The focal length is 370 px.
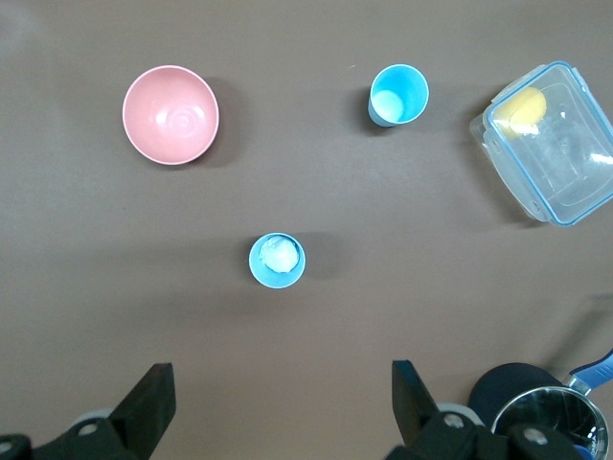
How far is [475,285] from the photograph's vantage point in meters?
0.594

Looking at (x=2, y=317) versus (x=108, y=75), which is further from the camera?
(x=2, y=317)

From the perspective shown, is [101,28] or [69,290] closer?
[101,28]

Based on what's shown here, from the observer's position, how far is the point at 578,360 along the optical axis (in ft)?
1.997

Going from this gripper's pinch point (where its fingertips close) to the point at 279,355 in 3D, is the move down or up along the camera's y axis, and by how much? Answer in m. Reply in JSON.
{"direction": "down", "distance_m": 0.142}

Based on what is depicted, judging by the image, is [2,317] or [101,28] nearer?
[101,28]

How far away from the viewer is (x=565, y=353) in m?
0.607

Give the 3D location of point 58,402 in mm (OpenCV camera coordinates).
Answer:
(-415, 283, 610)

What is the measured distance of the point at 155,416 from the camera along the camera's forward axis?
0.131 metres

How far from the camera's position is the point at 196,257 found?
1.927 feet

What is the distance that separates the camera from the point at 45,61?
55.7cm

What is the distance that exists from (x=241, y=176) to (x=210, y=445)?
0.451 m

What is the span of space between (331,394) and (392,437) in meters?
0.129

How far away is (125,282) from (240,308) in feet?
0.618

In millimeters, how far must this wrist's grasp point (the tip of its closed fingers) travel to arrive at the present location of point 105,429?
76

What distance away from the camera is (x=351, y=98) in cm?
56.4

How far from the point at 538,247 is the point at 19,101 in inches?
33.14

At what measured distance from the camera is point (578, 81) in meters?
0.499

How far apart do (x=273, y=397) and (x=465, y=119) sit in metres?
0.540

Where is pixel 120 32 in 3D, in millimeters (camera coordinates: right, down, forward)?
(-284, -300, 553)

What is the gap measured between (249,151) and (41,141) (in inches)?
12.70

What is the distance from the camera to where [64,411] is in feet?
2.007

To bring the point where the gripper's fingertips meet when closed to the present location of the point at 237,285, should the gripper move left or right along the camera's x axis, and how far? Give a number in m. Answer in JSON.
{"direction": "left", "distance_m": 0.104}

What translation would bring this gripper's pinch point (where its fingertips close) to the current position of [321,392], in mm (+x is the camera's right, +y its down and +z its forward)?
(32, 206, 447)

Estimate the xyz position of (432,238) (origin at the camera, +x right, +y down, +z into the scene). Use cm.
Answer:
(19.6, 1.0, 58.6)
